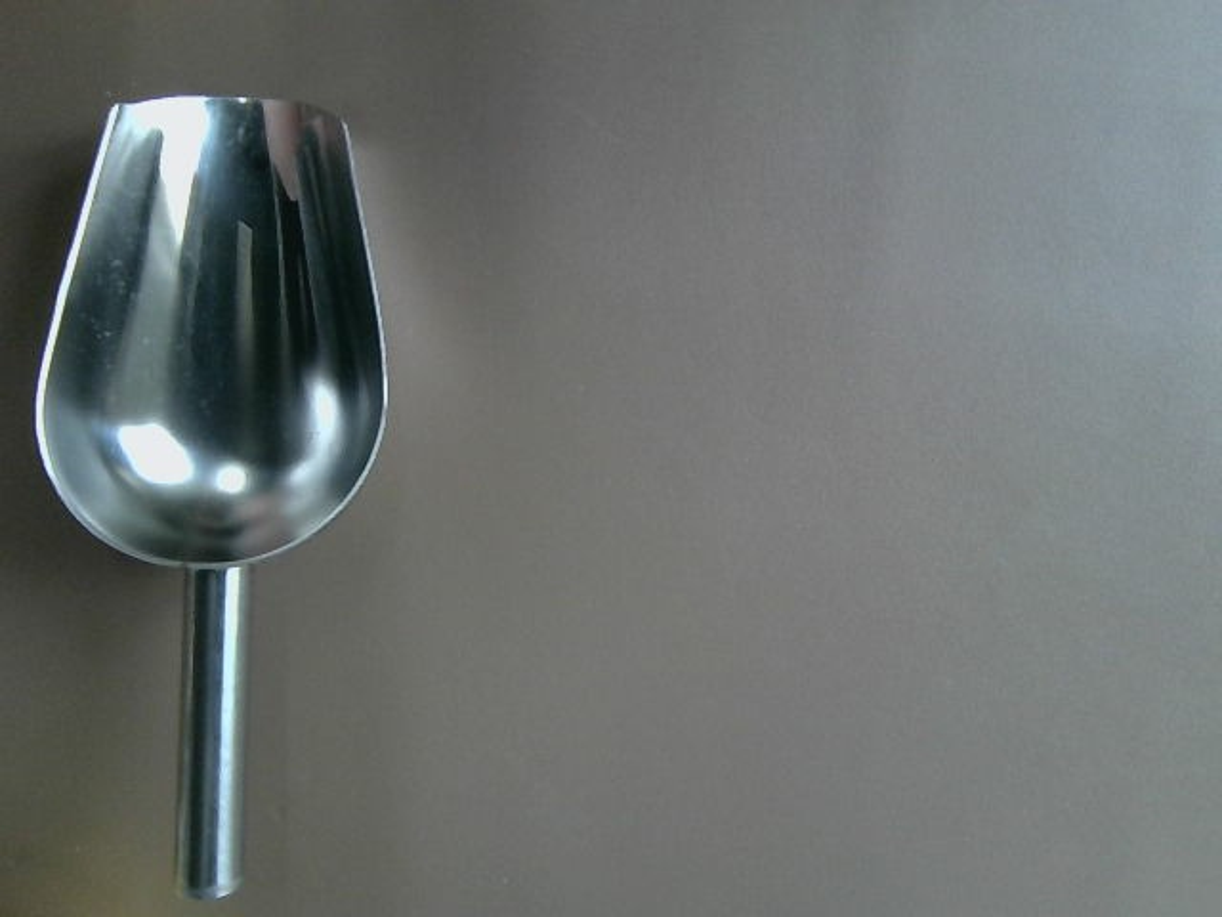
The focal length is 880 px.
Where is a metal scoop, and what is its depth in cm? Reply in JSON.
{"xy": [209, 381], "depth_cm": 27.5}
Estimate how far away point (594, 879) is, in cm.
32.1
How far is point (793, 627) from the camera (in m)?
0.319
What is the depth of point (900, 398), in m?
0.314
